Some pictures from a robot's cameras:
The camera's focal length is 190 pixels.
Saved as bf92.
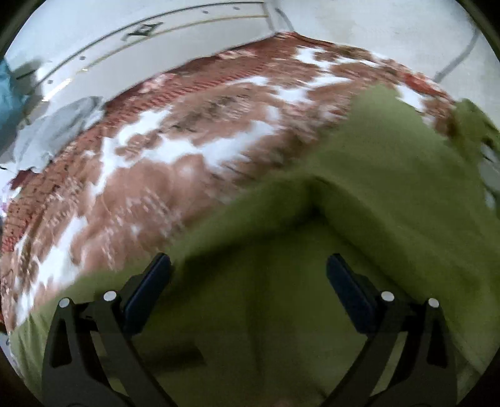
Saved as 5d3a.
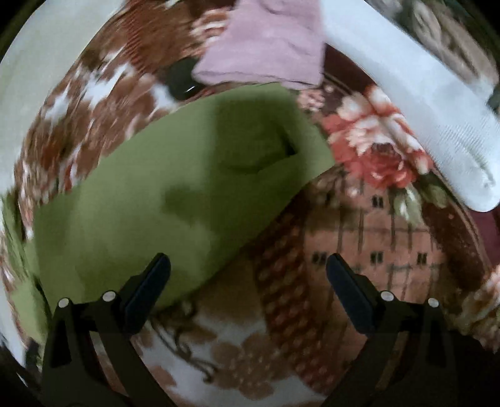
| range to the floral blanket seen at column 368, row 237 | 16 cm |
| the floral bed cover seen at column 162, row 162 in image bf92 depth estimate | 22 cm |
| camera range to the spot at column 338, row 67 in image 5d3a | 17 cm |
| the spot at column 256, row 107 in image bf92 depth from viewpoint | 28 cm |
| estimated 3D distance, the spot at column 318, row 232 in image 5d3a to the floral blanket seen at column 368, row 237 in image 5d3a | 5 cm |
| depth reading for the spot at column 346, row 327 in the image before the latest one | 10 cm |
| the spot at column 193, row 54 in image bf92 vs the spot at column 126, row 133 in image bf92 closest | The spot at column 126, row 133 in image bf92 |
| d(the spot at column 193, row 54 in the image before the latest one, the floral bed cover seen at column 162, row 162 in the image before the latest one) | 60 cm |
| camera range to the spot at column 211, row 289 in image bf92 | 12 cm |
